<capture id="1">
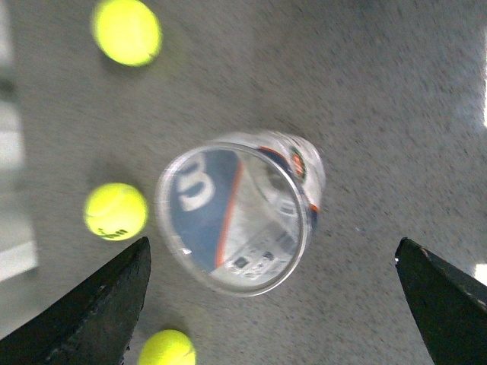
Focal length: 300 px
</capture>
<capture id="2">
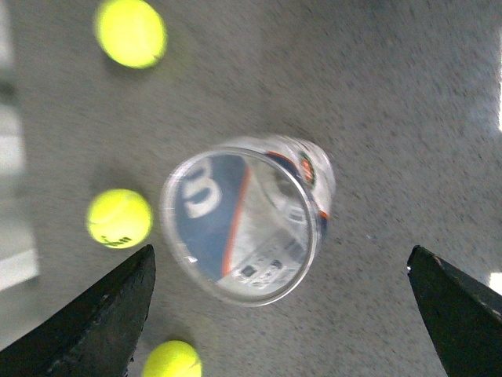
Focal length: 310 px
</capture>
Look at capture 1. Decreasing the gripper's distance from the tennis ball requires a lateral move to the left.
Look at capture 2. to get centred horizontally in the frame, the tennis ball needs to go right.
